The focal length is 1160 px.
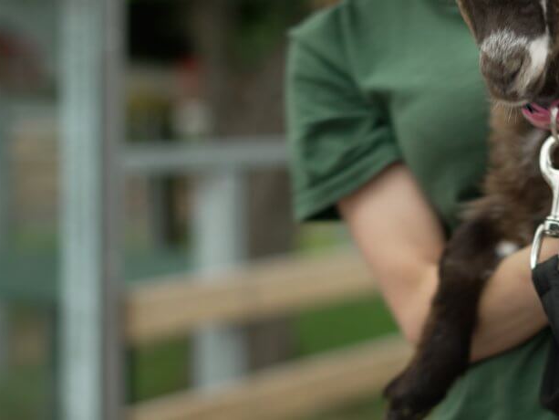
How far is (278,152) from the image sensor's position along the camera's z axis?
5.26 m

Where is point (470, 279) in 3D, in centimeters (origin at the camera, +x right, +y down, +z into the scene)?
(31, 11, 185)

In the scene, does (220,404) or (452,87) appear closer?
(452,87)

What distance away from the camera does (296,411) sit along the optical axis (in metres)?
5.27

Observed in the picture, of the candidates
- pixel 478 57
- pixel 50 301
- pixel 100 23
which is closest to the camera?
pixel 478 57

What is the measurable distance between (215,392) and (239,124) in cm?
246

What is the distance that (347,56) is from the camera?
202 cm

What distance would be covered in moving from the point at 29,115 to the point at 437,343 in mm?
3976

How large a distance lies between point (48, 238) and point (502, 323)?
4.10 metres

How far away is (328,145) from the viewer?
6.61ft

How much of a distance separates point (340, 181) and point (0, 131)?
3578mm

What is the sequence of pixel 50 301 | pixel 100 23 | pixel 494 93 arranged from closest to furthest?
pixel 494 93 → pixel 100 23 → pixel 50 301

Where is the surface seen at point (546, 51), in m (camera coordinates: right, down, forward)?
(0.34, -0.20, 1.43)

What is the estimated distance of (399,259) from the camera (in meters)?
1.97

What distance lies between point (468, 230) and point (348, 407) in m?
4.35

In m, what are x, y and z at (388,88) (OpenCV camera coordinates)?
(0.18, -0.20, 1.90)

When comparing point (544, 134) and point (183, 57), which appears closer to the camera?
point (544, 134)

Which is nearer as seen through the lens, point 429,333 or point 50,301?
point 429,333

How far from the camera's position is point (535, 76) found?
1438mm

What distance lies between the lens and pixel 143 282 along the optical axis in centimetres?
501

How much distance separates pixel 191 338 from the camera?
21.5 feet

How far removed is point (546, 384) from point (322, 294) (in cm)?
374

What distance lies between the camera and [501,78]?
4.72 feet
